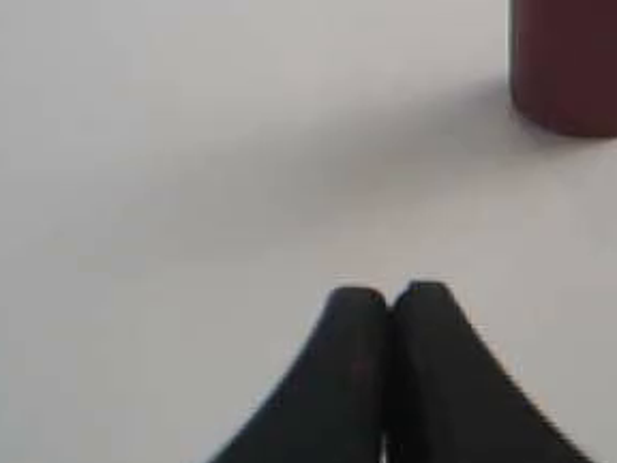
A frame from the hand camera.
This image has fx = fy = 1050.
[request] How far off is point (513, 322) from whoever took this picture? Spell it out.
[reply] fourteen inches
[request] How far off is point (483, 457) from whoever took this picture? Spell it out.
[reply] three inches
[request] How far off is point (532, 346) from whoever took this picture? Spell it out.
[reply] fourteen inches
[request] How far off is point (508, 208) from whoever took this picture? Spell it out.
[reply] sixteen inches
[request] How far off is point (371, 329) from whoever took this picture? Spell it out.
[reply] five inches
